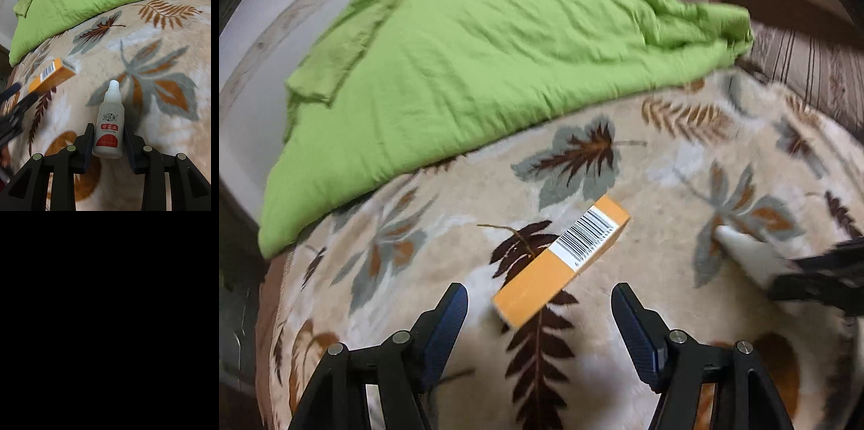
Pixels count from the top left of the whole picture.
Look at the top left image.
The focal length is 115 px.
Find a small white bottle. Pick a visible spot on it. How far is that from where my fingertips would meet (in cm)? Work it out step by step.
Where the fingertips would meet: pixel (109, 127), depth: about 12.9 cm
Small white bottle: pixel (110, 122), depth: about 10.4 cm
Ahead = object depth - fingertip depth = 10.4 - 12.9 = -2.5 cm
Right of the fingertips: about 0.1 cm
Down from the fingertips: about -1.2 cm
Straight-line distance = sqrt(ahead^2 + right^2 + down^2) = sqrt((-2.5)^2 + 0.1^2 + (-1.2)^2) = 2.8 cm
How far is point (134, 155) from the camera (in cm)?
7.1
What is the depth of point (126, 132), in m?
0.098
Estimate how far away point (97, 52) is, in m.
0.213
